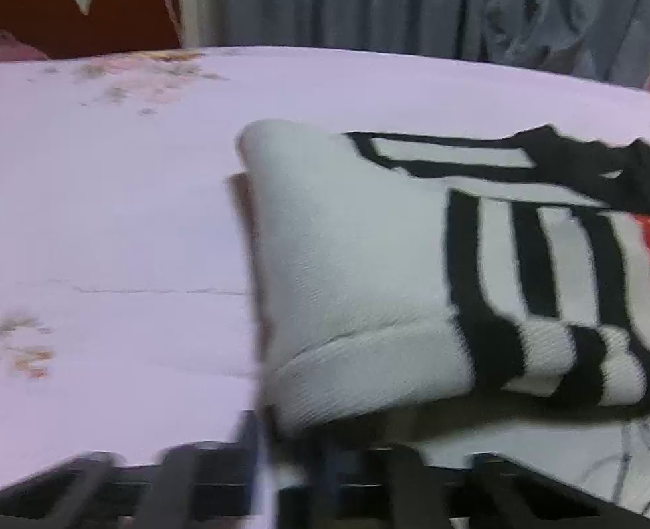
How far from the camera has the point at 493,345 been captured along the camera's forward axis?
0.467 feet

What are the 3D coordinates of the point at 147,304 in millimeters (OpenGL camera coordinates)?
(-66, -14, -177)

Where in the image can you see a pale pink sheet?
(25,243)

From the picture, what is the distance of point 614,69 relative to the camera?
1.332 m

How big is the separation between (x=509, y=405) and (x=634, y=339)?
0.208 feet

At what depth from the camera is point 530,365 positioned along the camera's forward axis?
0.142m

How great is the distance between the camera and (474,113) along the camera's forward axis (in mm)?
356

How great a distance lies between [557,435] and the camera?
0.467 ft

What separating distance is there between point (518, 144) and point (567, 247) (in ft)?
0.449

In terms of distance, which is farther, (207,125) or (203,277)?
(207,125)

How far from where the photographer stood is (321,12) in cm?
141.8

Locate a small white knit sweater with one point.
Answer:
[358, 270]

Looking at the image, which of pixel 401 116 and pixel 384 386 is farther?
pixel 401 116

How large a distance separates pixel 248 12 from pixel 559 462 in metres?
1.581

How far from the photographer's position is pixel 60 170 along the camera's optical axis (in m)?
0.267

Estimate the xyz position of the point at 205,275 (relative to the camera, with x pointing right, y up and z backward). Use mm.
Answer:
(-46, -4, -189)

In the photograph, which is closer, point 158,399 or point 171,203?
point 158,399

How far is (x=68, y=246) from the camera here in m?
0.206

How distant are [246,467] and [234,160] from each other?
0.209 meters
